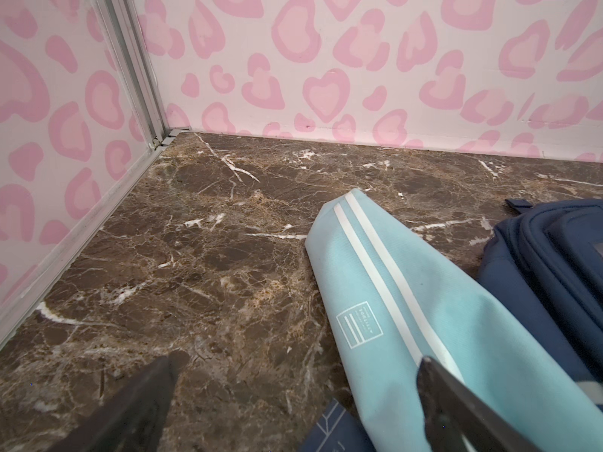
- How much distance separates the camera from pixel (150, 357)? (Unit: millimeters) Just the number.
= 182
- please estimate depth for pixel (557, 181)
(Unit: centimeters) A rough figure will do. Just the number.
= 37
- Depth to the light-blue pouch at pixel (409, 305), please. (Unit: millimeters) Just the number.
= 165
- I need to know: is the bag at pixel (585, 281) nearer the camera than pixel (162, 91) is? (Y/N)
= Y
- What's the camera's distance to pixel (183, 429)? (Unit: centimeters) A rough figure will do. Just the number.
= 16
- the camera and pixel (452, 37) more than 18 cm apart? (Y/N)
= Y
